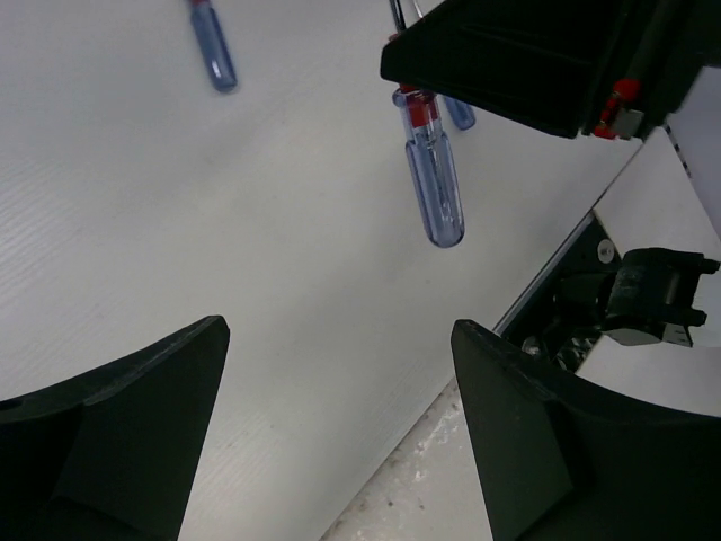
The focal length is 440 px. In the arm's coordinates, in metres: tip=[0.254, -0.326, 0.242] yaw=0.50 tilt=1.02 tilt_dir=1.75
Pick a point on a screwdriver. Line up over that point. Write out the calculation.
Screwdriver: pixel (429, 154)
Going straight down, the gripper lands at: (224, 312)
Error right in the image ≈ 0.056 m
Error up in the image ≈ 0.076 m
Image right, in the arm's axes = (cos(yaw), sin(yaw)) = (cos(0.50), sin(0.50)) = (0.878, 0.479)
Image up, in the arm's axes = (-sin(yaw), cos(yaw)) = (-0.479, 0.878)
Move = error right * image right + error up * image up = 0.056 * (0.878, 0.479) + 0.076 * (-0.479, 0.878) = (0.013, 0.094) m
Goal = tip + move = (0.254, -0.326) + (0.013, 0.094) = (0.267, -0.232) m
Length of the move = sqrt(0.013^2 + 0.094^2) = 0.095 m
Already lined up (within 0.02 m)? 0.095 >= 0.02, so no
